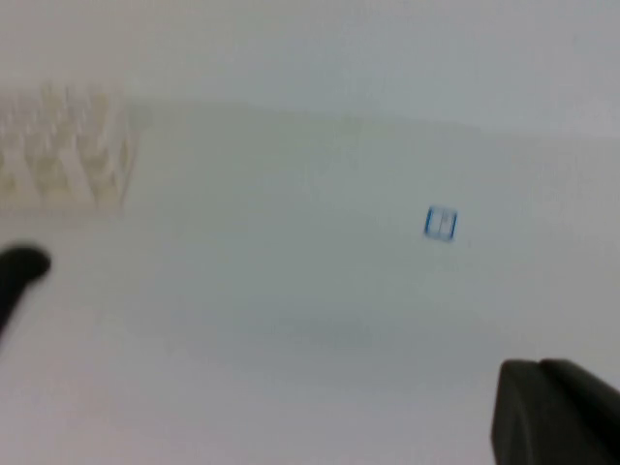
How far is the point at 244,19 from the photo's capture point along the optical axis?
0.57 m

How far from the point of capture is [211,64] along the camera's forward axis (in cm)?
60.8

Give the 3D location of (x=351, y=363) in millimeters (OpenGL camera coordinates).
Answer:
(36, -92, -435)

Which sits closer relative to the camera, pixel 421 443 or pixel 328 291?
pixel 421 443

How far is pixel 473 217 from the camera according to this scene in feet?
1.83

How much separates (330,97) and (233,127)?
0.11 meters

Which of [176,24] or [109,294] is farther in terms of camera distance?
[176,24]

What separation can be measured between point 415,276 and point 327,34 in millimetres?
253

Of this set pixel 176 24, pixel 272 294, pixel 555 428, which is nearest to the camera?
pixel 555 428

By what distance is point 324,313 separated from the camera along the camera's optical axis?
1.531 feet

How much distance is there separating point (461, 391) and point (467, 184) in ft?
0.79

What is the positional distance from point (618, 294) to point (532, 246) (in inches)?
3.11

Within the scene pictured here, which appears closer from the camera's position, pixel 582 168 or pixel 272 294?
pixel 272 294

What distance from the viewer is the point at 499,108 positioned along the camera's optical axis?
2.035ft

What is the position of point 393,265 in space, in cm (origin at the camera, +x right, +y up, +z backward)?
(8.0, -2.3, -50.8)

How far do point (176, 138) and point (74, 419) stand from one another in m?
0.32

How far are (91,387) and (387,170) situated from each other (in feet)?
1.15

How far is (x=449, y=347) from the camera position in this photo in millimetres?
453

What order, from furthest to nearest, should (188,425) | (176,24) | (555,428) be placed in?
(176,24)
(188,425)
(555,428)

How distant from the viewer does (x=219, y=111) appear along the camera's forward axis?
2.127 ft

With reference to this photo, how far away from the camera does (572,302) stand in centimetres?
49.2

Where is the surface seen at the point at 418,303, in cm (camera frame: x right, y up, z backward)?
(9.5, -5.3, -48.0)

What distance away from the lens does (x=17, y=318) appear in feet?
1.45
